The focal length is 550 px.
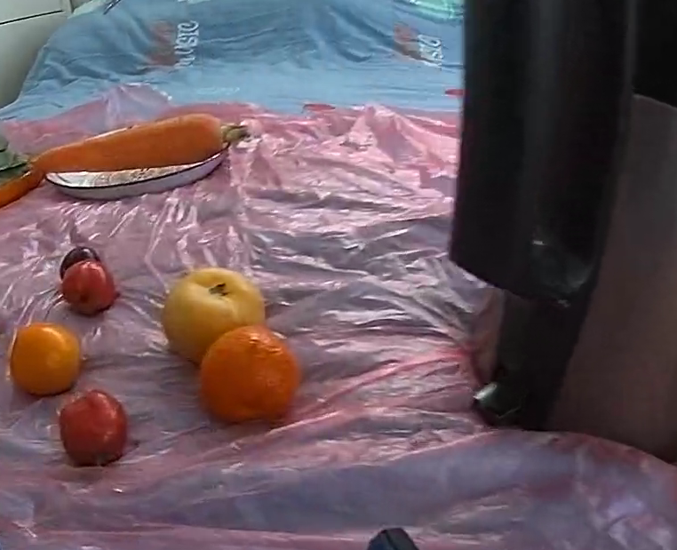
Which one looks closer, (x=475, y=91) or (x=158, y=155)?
(x=475, y=91)

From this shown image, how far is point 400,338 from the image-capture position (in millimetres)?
285

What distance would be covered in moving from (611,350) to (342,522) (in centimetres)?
12.9

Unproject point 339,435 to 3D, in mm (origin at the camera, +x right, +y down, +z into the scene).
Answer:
(2, 65, 219)

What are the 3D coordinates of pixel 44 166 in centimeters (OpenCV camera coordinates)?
(-28.1, -11.9, 48.2)

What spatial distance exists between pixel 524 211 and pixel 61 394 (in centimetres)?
23.0

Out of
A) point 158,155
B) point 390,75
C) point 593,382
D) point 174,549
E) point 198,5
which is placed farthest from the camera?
point 198,5

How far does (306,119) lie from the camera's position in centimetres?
61.1

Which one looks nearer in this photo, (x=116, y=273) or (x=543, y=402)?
(x=543, y=402)

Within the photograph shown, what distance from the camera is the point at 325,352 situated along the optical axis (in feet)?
0.886

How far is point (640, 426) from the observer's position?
0.212m

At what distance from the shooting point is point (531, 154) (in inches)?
5.84

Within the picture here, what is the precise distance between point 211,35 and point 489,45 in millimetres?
1142

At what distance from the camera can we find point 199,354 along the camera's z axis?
26.0 centimetres

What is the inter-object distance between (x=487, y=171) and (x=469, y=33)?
40mm

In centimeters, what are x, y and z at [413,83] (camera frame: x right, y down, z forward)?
(13.9, -32.0, 87.6)

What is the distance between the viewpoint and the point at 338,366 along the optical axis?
26.2cm

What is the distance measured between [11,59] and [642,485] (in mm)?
1791

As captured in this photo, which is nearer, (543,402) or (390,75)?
(543,402)

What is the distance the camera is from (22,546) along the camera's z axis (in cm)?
16.4

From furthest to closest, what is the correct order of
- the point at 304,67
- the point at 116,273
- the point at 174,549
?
the point at 304,67 → the point at 116,273 → the point at 174,549

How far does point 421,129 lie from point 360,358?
0.377 m

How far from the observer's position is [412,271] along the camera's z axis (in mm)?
332
